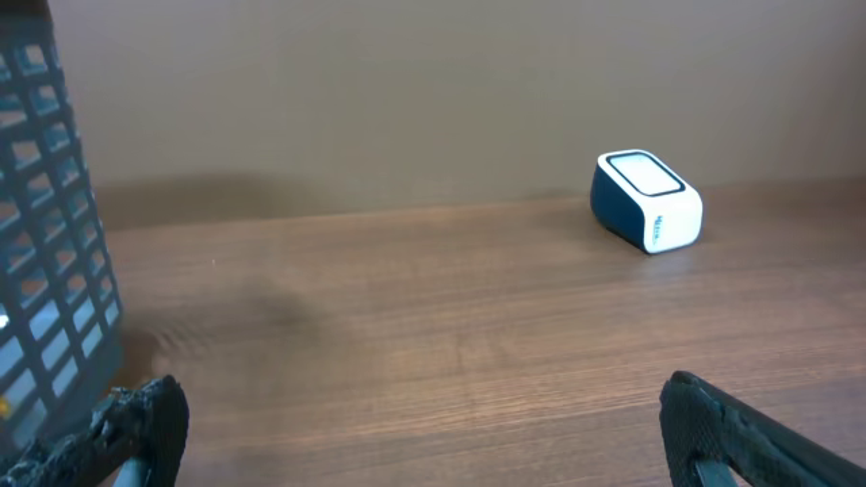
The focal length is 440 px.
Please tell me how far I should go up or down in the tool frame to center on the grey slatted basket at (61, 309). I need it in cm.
9.3 cm down
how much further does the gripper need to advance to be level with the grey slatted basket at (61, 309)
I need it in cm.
16.8 cm
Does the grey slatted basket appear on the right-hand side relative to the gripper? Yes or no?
no
